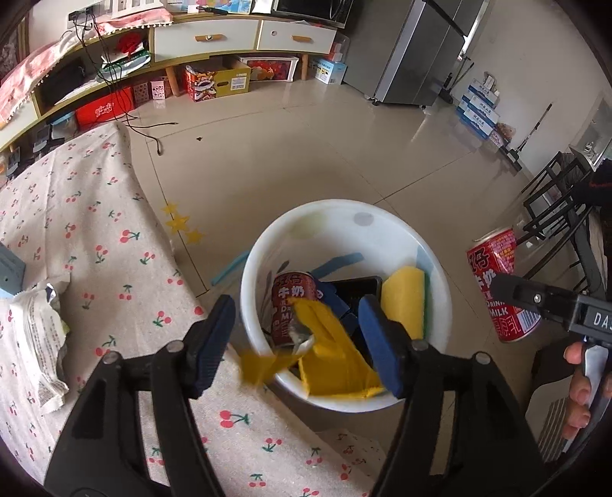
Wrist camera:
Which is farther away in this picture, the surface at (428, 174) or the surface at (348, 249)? The surface at (428, 174).
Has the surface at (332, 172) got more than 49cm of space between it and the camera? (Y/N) Y.
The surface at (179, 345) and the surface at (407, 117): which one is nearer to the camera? The surface at (179, 345).
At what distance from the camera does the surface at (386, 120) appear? Around 111.1cm.
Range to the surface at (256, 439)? Around 10.0cm.
